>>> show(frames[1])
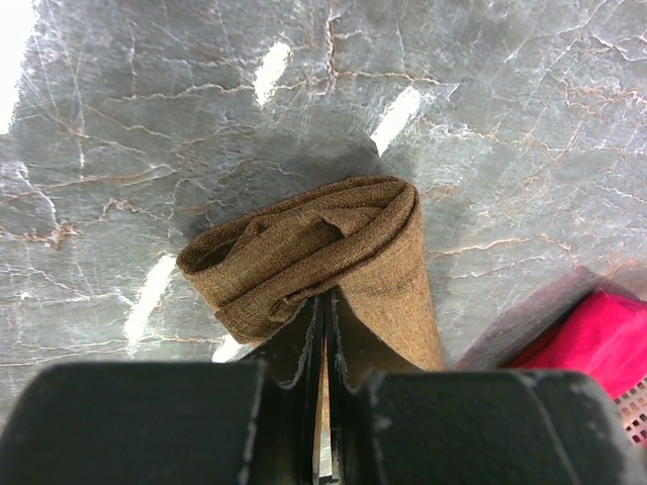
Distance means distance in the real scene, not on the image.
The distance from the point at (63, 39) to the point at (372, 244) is ten centimetres.
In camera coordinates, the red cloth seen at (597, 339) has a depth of twenty-nine centimetres.
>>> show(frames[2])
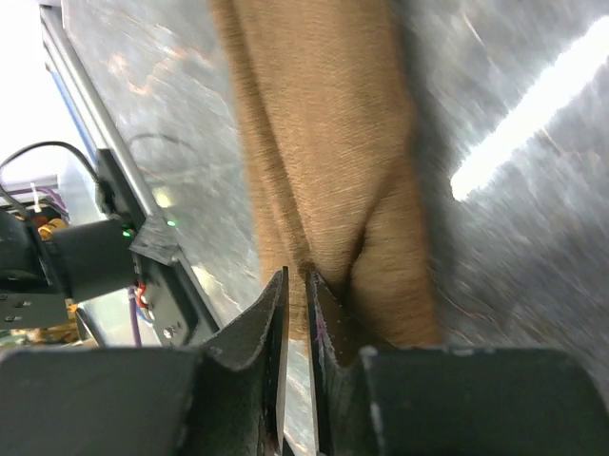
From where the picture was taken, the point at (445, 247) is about eleven centimetres away.
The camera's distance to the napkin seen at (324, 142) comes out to twelve centimetres.
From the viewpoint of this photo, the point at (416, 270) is eleven centimetres away.
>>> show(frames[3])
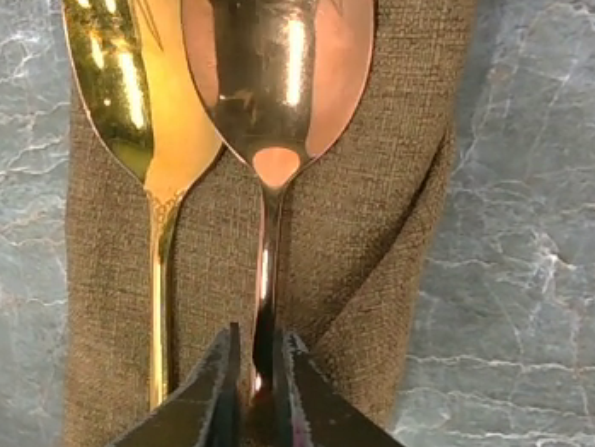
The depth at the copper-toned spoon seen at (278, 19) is fourteen centimetres.
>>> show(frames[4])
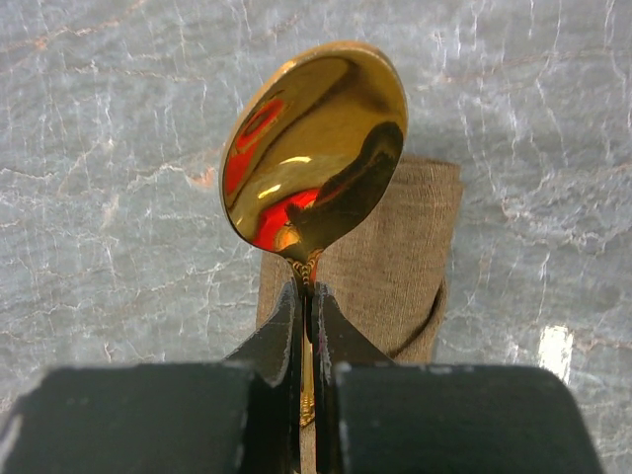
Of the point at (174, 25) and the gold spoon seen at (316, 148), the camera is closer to the gold spoon seen at (316, 148).
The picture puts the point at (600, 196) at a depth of seventeen centimetres.
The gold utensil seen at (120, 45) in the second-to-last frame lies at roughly fifteen centimetres from the camera.
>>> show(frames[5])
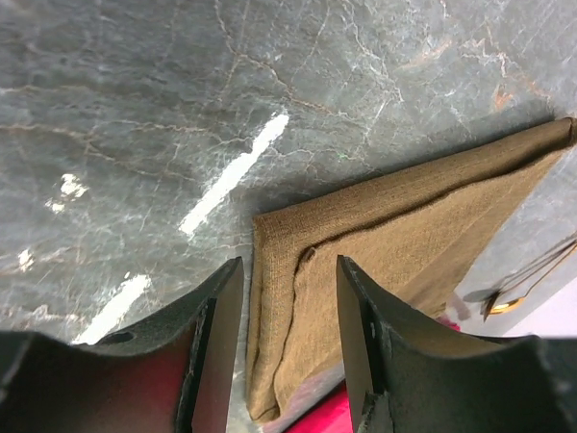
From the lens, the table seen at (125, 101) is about eleven centimetres away.
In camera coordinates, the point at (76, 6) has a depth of nine centimetres.
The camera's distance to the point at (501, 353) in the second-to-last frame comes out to eighteen centimetres.
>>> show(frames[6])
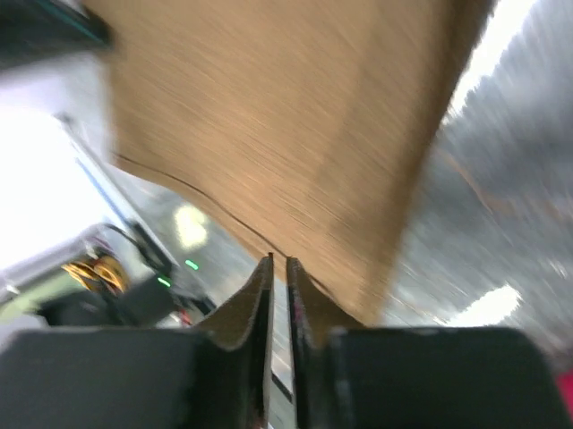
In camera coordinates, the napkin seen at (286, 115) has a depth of fifteen centimetres.
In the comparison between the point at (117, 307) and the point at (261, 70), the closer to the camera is the point at (261, 70).
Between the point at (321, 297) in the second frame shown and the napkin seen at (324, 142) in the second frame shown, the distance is five centimetres.
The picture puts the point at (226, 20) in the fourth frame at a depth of twenty-three centimetres.
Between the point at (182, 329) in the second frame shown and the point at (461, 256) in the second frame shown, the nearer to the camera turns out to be the point at (461, 256) in the second frame shown.
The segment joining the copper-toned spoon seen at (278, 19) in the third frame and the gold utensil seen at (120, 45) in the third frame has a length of four centimetres.
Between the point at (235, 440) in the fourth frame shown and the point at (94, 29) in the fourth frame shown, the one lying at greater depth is the point at (94, 29) in the fourth frame shown.
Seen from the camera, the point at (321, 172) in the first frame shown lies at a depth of thirteen centimetres.
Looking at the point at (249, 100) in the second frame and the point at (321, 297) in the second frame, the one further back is the point at (249, 100) in the second frame.
